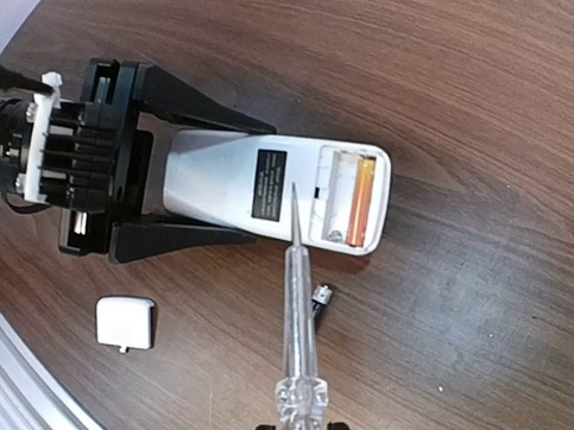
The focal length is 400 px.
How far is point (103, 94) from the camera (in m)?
0.18
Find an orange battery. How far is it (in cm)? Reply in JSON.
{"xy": [366, 164], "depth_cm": 19.2}
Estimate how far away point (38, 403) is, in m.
0.27
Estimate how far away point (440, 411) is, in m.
0.21
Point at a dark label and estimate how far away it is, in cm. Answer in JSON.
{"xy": [271, 160], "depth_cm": 20.7}
